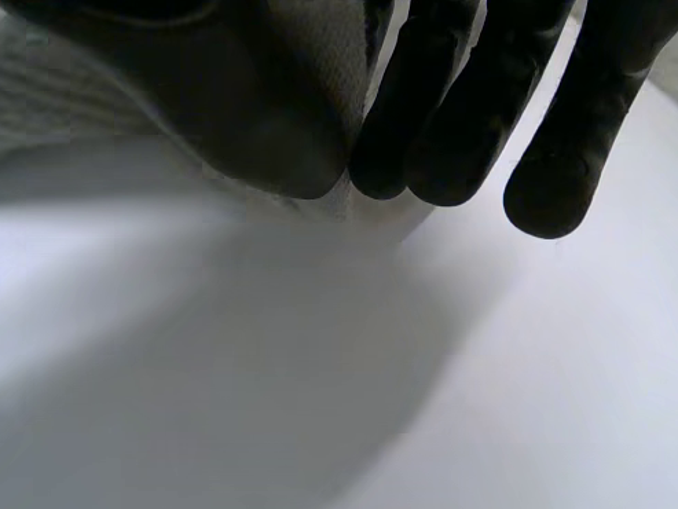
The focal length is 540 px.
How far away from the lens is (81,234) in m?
0.23

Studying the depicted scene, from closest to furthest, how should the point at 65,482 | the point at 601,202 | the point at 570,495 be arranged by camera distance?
the point at 65,482 < the point at 570,495 < the point at 601,202

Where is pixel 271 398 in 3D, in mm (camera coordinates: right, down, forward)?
(-26, 57, 219)

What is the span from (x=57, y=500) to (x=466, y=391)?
6.61 inches

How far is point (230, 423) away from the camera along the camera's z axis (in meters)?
0.21

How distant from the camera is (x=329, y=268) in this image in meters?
0.26

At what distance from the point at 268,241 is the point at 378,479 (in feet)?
0.37

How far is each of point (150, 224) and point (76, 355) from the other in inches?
2.48

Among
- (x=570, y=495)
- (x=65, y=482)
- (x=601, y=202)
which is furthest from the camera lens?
(x=601, y=202)

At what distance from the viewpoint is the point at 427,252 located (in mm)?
287

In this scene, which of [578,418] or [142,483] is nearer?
[142,483]

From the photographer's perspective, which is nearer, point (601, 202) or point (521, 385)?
point (521, 385)

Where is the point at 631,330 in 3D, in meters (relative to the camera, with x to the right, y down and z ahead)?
(0.177, 0.046, 0.317)

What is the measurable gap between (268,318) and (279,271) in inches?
0.94

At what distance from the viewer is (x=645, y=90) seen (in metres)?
0.52

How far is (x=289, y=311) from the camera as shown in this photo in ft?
0.79

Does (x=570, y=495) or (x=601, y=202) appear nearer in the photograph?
(x=570, y=495)

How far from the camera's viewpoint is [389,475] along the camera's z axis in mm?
220

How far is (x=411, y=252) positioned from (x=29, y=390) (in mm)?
177

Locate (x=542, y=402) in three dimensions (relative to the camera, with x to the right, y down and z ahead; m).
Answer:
(0.102, 0.074, 0.266)

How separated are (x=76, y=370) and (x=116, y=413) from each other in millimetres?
21

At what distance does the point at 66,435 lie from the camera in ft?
0.62

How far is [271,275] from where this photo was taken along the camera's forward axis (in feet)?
0.81
